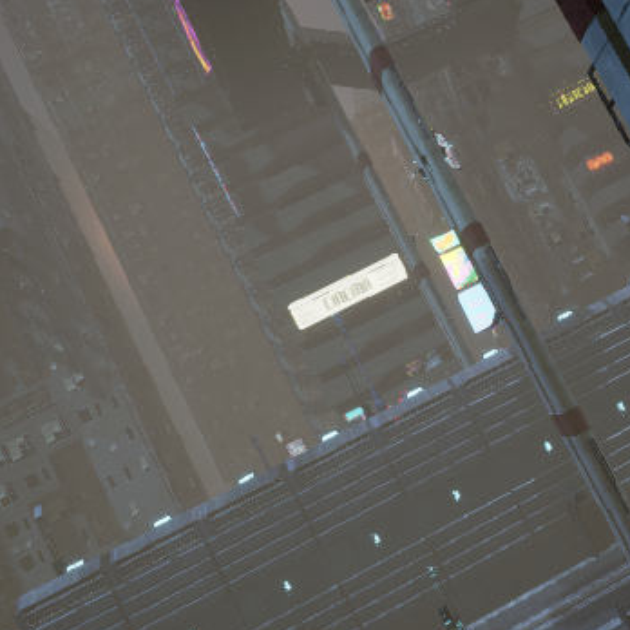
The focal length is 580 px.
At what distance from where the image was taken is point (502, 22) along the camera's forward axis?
153 ft

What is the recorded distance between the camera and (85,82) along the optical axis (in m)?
87.4

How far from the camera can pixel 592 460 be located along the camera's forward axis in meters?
22.0

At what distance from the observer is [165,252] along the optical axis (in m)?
81.9

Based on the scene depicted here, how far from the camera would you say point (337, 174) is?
175 feet

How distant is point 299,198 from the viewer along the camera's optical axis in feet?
175

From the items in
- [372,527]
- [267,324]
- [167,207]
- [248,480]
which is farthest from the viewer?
[167,207]

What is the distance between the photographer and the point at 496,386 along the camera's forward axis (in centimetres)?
3657

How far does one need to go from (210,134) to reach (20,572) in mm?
39855

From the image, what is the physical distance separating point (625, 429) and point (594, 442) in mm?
15243

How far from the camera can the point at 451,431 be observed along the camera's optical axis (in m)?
35.2

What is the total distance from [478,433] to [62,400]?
3636 cm

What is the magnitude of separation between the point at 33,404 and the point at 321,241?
28.7m

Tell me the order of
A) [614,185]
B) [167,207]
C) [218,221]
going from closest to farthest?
[614,185] < [218,221] < [167,207]

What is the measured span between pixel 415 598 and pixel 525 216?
1273 inches

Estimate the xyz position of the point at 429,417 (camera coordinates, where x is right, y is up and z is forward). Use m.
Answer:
(7.50, -6.63, 36.03)

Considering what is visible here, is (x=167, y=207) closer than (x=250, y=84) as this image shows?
No

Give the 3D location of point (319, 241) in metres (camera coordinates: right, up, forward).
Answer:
(0.81, 6.06, 50.86)

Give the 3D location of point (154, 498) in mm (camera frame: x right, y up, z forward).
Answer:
(-13042, -15741, 51006)

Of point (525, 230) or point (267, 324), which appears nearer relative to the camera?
point (525, 230)

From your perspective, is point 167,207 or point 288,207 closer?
point 288,207

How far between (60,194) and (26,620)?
43595 millimetres

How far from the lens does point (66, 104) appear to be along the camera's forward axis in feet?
287
